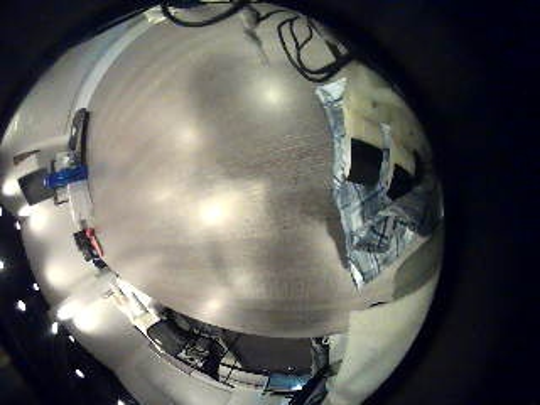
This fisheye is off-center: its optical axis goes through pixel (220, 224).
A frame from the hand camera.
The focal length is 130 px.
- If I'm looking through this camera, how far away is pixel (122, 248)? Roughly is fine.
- 14in.
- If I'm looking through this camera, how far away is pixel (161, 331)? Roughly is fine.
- 32in.
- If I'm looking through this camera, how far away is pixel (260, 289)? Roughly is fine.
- 7in.
